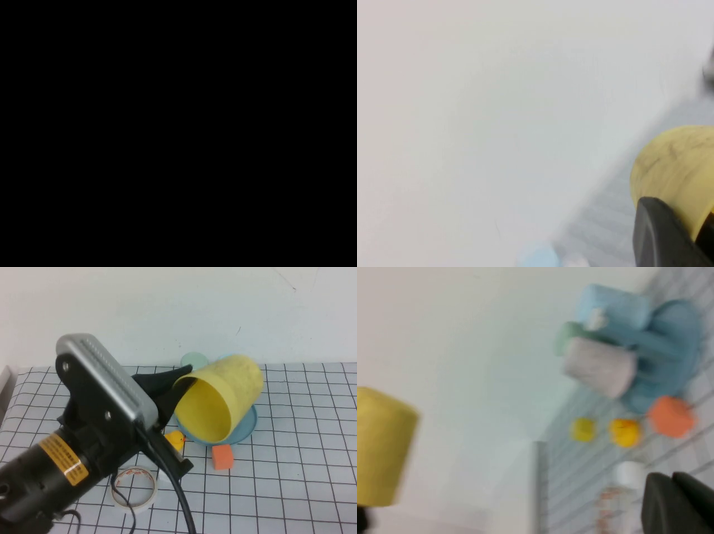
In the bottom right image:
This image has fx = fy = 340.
The distance between the lens and the white flower cap near (597, 317) is 40.0 centimetres.
The distance between the lens and the speckled pinkish cup near (599, 367) is 43.2 centimetres.
The distance between the lens and the green cup near (572, 337) is 45.8 centimetres.
The distance between the lens and the spot at pixel (584, 380) is 45.1 centimetres.
The distance between the lens and the light blue cup near (610, 306) is 41.0 centimetres.
